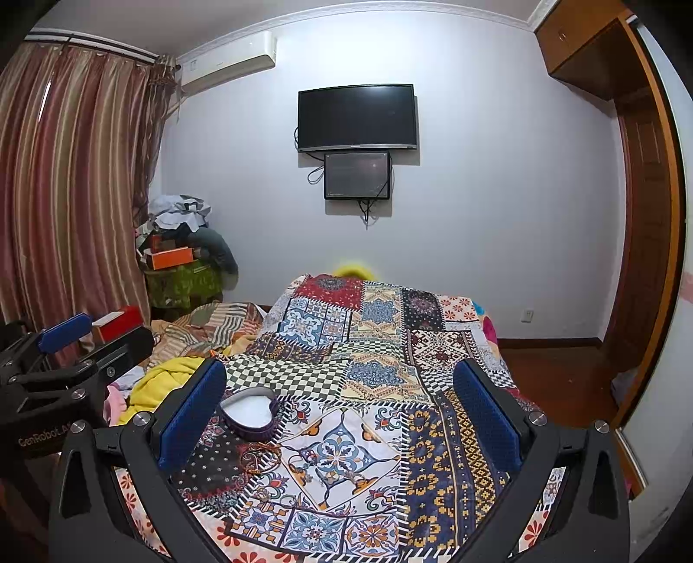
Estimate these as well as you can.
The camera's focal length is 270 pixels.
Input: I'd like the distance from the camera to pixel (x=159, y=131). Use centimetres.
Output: ~161.9 centimetres
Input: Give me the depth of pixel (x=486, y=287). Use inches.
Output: ~60.9 inches
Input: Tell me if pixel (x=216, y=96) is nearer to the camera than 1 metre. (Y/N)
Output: N
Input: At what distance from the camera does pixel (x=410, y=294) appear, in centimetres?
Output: ~95.9 centimetres
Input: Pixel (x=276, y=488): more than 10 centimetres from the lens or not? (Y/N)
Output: Y
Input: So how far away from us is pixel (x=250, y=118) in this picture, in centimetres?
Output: ~154.9 centimetres
